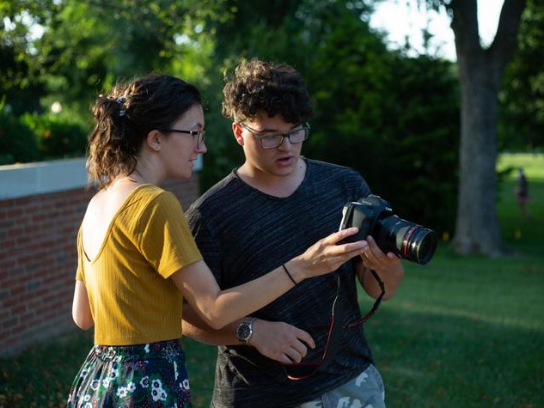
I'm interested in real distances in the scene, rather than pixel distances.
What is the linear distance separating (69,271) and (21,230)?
87 cm

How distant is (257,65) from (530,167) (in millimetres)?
61803

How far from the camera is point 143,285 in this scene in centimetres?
219

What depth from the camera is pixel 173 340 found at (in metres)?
2.27

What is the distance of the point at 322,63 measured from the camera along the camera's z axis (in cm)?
2047

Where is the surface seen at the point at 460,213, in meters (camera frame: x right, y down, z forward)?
(3.96, 0.20, 15.23)

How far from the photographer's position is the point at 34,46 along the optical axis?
385 inches

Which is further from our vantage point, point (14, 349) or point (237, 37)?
point (237, 37)

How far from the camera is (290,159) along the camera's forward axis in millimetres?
2654

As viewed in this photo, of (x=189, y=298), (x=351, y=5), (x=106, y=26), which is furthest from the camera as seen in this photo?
(x=351, y=5)

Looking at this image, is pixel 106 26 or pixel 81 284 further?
pixel 106 26

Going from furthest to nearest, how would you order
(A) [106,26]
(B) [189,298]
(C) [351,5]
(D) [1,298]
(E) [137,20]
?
(C) [351,5], (A) [106,26], (E) [137,20], (D) [1,298], (B) [189,298]

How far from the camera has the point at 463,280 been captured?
11606 millimetres

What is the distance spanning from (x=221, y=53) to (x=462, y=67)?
31.0 feet

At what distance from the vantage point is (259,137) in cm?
265

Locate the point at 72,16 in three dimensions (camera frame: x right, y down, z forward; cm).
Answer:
(-451, -424, 1648)

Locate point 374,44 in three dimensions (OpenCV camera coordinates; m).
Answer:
(3.00, -4.70, 21.30)

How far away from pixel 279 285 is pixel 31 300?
492 centimetres

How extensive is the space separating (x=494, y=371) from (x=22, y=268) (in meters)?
4.19

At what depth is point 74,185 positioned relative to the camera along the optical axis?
23.8 ft

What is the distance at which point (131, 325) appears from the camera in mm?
2191

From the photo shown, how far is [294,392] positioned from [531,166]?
64.6m

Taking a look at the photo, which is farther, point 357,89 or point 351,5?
point 351,5
